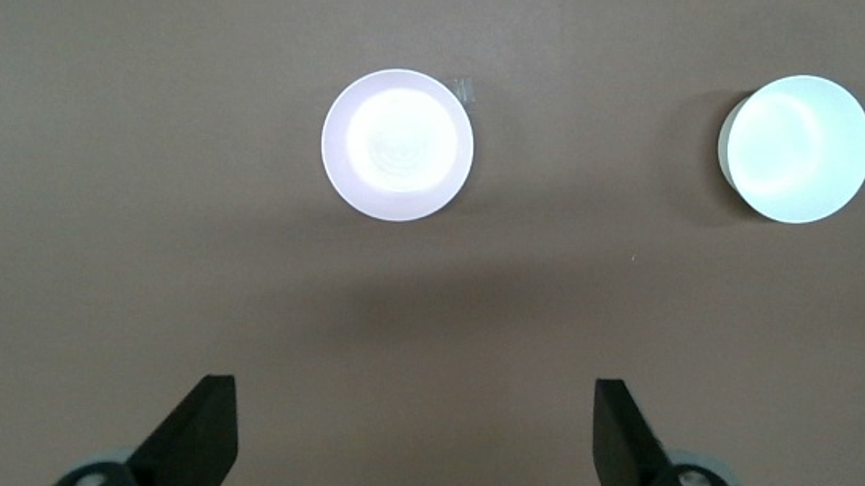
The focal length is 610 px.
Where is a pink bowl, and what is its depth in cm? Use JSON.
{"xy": [397, 144], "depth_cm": 52.1}
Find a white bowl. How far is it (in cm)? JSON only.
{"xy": [795, 149], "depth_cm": 51.4}
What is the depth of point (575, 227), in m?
0.535
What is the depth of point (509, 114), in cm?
52.3
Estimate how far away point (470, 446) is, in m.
0.554
